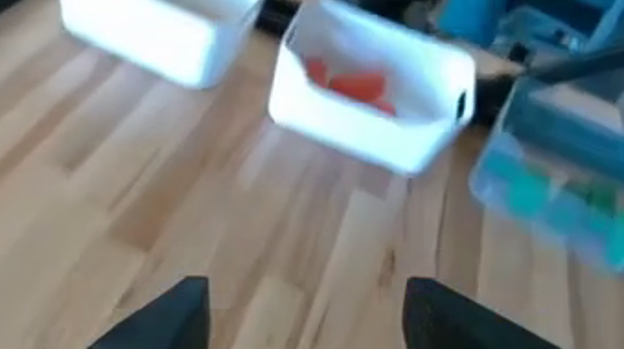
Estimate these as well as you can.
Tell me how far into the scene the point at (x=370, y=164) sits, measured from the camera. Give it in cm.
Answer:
61.2 centimeters
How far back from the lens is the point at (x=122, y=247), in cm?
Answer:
44.7 centimeters
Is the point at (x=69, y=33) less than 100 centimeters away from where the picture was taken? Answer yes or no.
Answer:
Yes
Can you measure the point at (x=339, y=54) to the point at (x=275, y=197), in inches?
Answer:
8.9 inches
